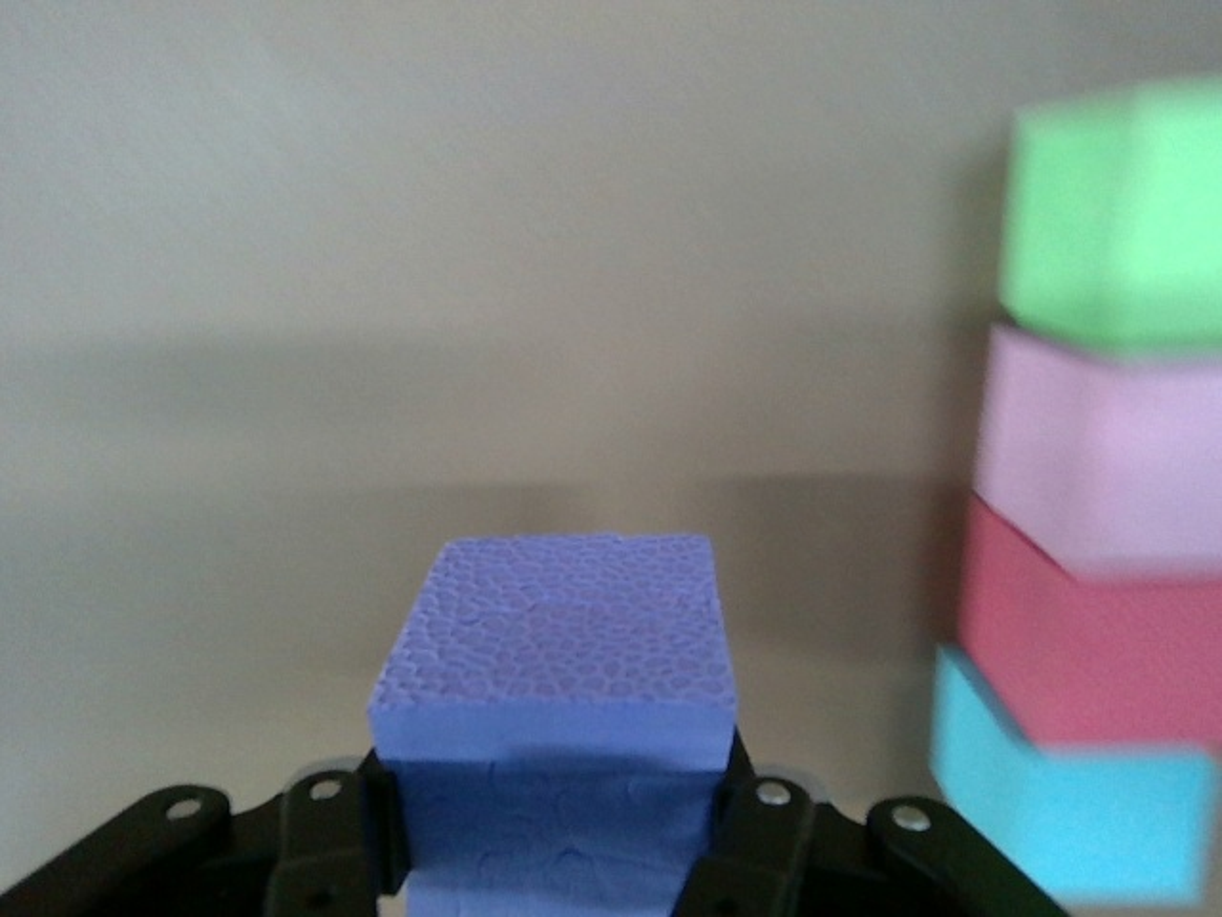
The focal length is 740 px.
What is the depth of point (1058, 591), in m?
0.217
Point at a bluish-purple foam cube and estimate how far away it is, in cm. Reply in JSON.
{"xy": [554, 705], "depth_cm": 11.5}
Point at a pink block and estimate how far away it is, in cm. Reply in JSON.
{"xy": [1100, 449], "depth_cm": 19.8}
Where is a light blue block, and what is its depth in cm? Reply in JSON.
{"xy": [1110, 826], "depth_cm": 23.3}
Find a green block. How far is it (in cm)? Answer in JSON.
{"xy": [1114, 211], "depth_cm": 18.7}
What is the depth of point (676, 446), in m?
0.261
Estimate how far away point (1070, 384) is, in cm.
20.8
